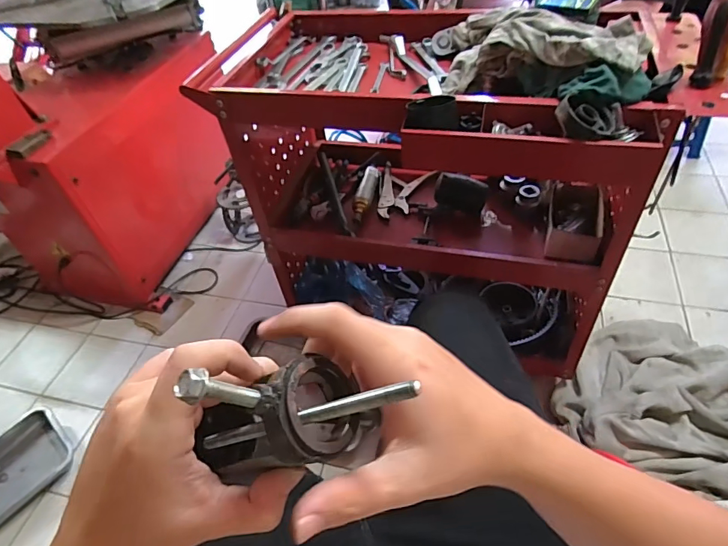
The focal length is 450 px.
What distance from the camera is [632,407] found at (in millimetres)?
876

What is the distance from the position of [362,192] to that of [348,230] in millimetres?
125

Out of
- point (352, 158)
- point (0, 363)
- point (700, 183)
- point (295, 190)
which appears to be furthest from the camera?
point (700, 183)

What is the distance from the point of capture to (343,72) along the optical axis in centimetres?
78.1

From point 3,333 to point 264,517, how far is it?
1.475m

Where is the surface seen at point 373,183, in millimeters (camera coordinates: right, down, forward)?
(22, -199, 1008)

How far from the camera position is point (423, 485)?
0.692 feet

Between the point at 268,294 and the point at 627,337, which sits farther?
the point at 268,294

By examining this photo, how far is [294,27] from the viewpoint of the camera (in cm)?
89.8

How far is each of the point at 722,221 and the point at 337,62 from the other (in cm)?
113.6

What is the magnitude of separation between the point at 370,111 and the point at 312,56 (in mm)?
257

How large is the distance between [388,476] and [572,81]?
54.3 cm

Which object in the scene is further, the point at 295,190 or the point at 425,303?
the point at 295,190

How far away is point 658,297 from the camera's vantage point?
3.756 feet

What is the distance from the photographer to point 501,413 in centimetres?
23.9

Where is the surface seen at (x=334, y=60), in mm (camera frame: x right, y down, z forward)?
(-53, -386, 827)

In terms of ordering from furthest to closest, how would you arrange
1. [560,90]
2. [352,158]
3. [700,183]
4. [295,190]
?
[700,183] > [352,158] > [295,190] > [560,90]

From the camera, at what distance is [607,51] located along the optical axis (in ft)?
1.736

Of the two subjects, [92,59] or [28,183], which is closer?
[28,183]

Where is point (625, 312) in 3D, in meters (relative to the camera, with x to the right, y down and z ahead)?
(0.656, 0.100, 1.141)

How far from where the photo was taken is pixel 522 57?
62.1 cm

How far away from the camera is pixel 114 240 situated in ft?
3.879

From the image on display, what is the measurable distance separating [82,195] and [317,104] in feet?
1.941
